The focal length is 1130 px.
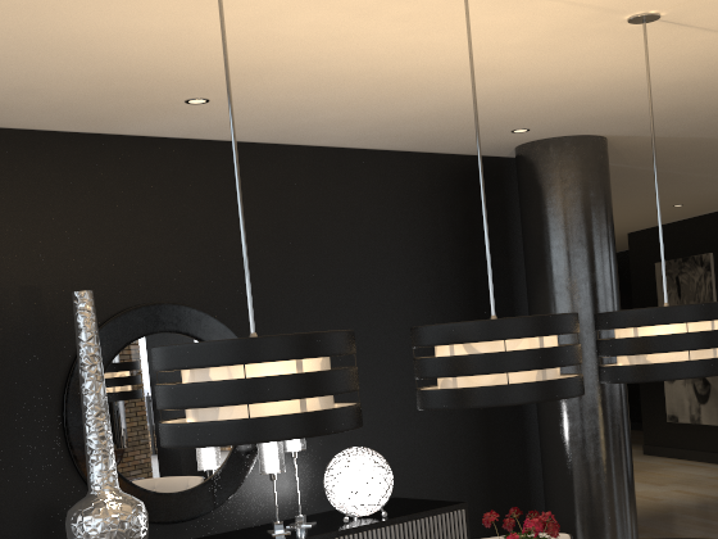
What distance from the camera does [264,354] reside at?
278cm

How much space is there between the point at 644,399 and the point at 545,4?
10.3 meters

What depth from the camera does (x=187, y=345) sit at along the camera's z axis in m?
2.81

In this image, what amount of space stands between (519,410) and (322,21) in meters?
3.66

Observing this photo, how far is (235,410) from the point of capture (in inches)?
112

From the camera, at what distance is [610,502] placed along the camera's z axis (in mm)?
6458

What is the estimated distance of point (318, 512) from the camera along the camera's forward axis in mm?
6002

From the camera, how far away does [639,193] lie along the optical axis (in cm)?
974

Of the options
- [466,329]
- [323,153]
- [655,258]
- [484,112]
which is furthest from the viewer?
[655,258]

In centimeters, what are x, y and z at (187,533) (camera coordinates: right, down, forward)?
(-84, 129, 552)

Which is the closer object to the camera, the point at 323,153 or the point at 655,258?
the point at 323,153

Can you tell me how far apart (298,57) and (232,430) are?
6.67 ft

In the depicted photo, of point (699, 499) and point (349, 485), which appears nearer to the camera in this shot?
point (349, 485)

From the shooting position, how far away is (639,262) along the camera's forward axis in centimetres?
1357

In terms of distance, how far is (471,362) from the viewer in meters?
3.34

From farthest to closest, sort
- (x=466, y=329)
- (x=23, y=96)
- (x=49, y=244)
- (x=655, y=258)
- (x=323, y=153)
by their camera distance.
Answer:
(x=655, y=258) > (x=323, y=153) > (x=49, y=244) > (x=23, y=96) > (x=466, y=329)

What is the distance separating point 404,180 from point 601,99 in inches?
55.0

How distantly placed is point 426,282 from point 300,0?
10.2 ft

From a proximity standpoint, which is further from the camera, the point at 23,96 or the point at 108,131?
the point at 108,131

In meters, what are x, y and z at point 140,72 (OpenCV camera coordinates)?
(-0.82, -0.73, 4.47)

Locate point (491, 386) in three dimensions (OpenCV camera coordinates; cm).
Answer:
(39, 35, 332)

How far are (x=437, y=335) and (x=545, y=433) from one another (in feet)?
11.3

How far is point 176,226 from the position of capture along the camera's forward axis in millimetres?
5689
